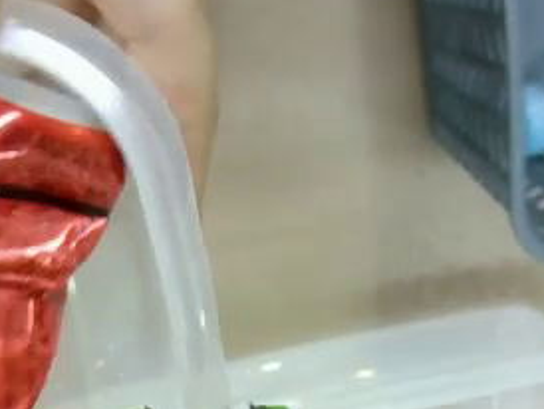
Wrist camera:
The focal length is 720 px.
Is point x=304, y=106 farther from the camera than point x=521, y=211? yes
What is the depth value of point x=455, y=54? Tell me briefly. 28.6 cm.
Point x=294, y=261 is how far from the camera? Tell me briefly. Around 35.7 cm.
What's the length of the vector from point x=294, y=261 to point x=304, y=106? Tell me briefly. About 7.7 cm, straight-line.
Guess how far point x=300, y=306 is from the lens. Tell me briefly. 36.5 cm or so.
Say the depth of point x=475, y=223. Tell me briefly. 36.3 cm.
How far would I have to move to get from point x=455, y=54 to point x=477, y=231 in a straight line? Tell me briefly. 11.1 cm
